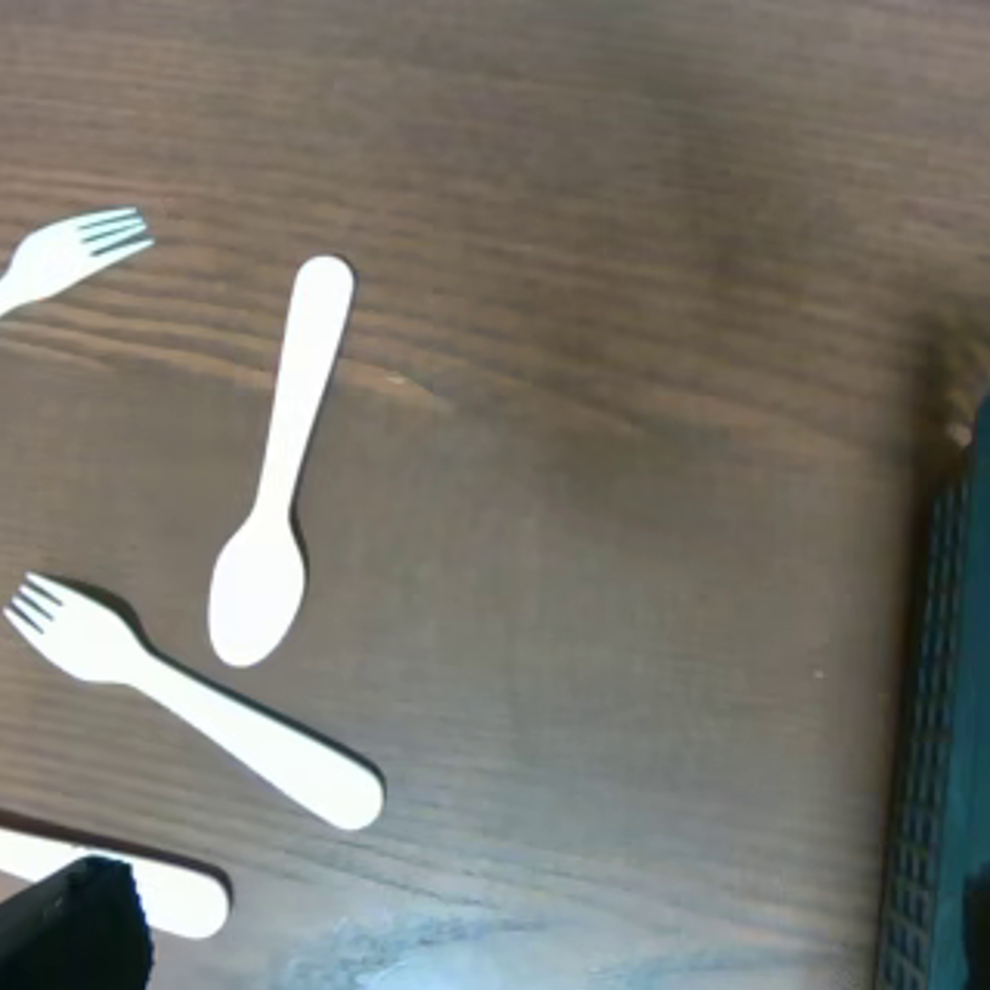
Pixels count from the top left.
- In a left-right mirrored copy of this photo, which side shows the white spoon located at (261, 567), right or left?
- Right
- To stop the fork located at (88, 242) from being pushed sideways into the white spoon located at (261, 567), which side of the fork located at (88, 242) should a stopper go on, right or left, as the camera sees it?
- Right
- Viewed upside down, would the white spoon located at (261, 567) look lower in the photo than the fork located at (88, 242)?
- No
- Swinging the camera left or right would put the fork located at (88, 242) closer to the centre of view. Which is it?
- Left
- Reading the photo as a north-up map, which of the white spoon located at (261, 567) or the fork located at (88, 242) would you reach first when walking in from its northern edge?
- The fork
